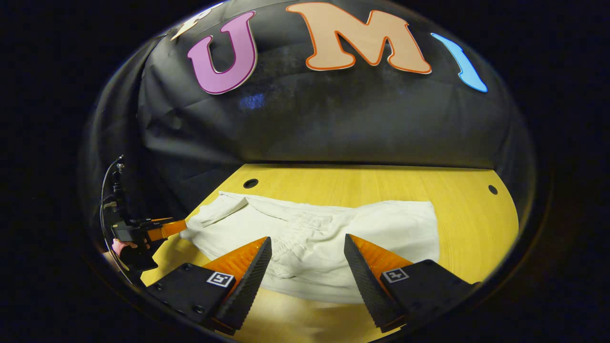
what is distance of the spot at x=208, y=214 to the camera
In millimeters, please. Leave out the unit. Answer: 389
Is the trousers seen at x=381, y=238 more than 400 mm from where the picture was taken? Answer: Nope
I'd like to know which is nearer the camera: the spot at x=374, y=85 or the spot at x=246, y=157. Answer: spot at x=374, y=85
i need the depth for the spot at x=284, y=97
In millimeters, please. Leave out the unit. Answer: 365
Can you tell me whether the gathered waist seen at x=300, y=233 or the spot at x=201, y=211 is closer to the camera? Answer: gathered waist seen at x=300, y=233
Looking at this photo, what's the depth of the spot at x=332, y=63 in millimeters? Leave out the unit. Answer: 268
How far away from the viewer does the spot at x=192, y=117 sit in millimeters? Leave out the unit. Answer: 440
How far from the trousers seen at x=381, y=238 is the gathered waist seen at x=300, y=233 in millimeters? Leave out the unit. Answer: 130
